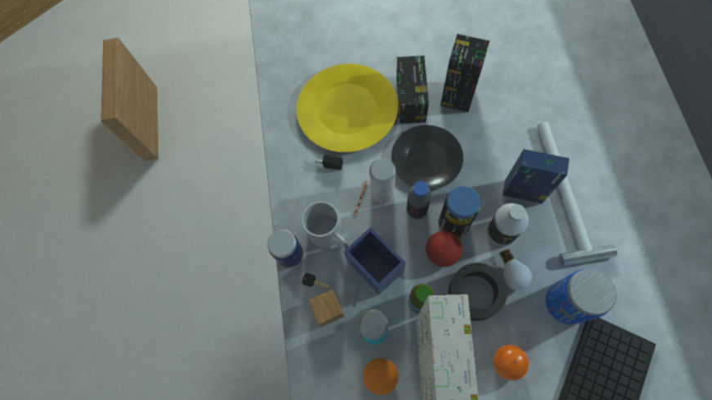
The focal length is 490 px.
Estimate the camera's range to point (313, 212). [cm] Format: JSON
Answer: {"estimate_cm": 105.0}
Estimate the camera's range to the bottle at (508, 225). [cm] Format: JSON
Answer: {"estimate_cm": 94.7}
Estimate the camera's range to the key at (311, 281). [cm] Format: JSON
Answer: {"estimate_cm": 103.9}
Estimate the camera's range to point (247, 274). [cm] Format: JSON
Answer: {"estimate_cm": 198.7}
